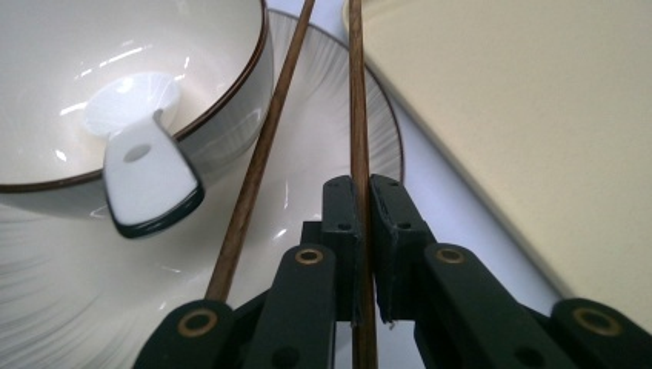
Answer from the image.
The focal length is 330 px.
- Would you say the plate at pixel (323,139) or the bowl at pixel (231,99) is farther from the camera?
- the plate
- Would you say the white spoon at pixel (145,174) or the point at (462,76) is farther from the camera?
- the point at (462,76)
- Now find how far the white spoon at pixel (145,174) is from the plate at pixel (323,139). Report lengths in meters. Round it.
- approx. 0.11 m
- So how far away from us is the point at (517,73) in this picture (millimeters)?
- approx. 195 mm
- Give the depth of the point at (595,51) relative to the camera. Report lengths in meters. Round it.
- approx. 0.20 m
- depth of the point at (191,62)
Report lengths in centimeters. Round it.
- approx. 16 cm
